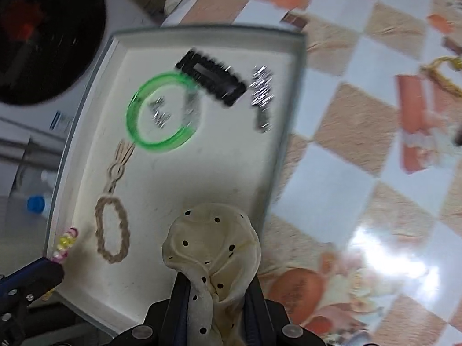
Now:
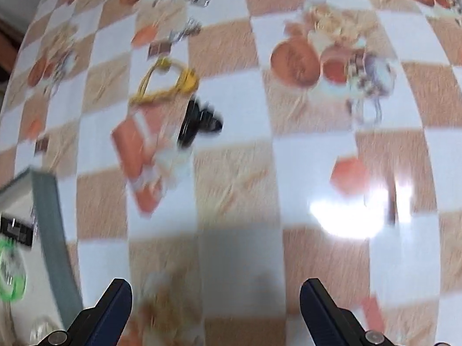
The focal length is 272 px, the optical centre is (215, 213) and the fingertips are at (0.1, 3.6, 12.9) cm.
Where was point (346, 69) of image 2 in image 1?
out of view
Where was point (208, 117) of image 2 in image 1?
out of view
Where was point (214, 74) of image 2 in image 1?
out of view
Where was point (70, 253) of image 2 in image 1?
[293, 145]
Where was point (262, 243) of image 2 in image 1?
out of view
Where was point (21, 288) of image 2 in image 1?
[179, 141]
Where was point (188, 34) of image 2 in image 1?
out of view
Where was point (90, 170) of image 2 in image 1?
[360, 88]
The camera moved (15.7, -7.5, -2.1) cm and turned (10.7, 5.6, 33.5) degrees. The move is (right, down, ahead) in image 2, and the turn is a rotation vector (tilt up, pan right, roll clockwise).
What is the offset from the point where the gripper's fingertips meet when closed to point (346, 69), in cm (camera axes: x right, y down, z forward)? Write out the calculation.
Match in image 1: out of view, so can't triangulate
Depth by eye ≈ 18.0 cm
Right of the camera ≈ 10.8 cm
Down from the camera ≈ -11.7 cm
From the fingertips = (right, down, depth) - fingertips = (10.8, -11.7, 18.0) - (0.1, 3.6, 12.9) = (10.7, -15.3, 5.1) cm
If I closed now, would that point be between the fingertips? no
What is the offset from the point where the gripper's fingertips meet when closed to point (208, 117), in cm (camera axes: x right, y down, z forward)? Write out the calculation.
Match in image 1: out of view, so can't triangulate
Depth by eye ≈ 19.9 cm
Right of the camera ≈ -0.5 cm
Down from the camera ≈ -7.3 cm
From the fingertips = (right, down, depth) - fingertips = (-0.5, -7.3, 19.9) - (0.1, 3.6, 12.9) = (-0.6, -10.9, 7.0) cm
If I closed now, would that point be between the fingertips? no
